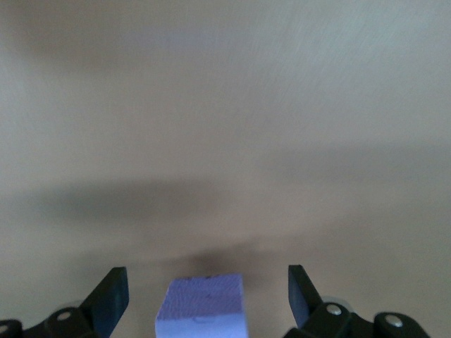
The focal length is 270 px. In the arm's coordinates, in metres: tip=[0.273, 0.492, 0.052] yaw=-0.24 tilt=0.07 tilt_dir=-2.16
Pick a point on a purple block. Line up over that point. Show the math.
Purple block: pixel (203, 308)
Going straight down, the gripper lands at: (214, 233)
Error right in the picture ≈ -0.005 m
Error up in the picture ≈ -0.026 m
Picture right, in the arm's axes = (cos(yaw), sin(yaw)) = (cos(-0.24), sin(-0.24)) = (0.971, -0.238)
Picture up, in the arm's axes = (-sin(yaw), cos(yaw)) = (0.238, 0.971)
Move = error right * picture right + error up * picture up = -0.005 * (0.971, -0.238) + (-0.026) * (0.238, 0.971) = (-0.011, -0.024) m
New position = tip + move = (0.273, 0.492) + (-0.011, -0.024) = (0.262, 0.468) m
Distance to move = sqrt((-0.011)^2 + (-0.024)^2) = 0.026 m
Already lined up (within 0.02 m)? 0.026 >= 0.02, so no
